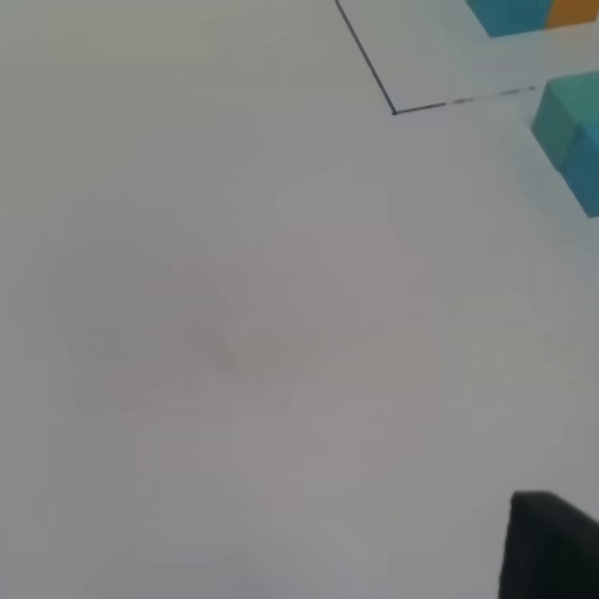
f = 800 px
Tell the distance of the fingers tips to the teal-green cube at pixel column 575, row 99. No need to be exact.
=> Close to 0.44 m.
